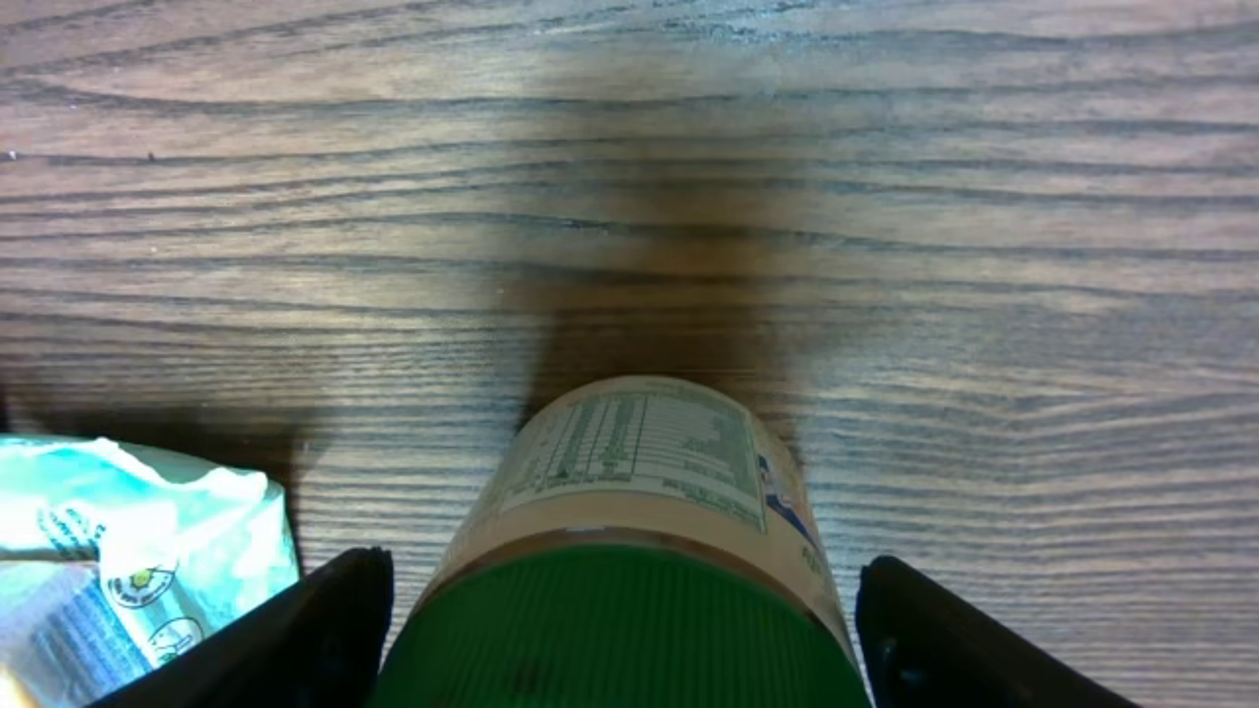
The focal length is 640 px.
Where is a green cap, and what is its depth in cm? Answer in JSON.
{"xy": [587, 626], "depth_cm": 6.3}
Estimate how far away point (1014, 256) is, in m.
0.118
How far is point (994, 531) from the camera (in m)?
0.136
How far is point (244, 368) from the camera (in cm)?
14.3
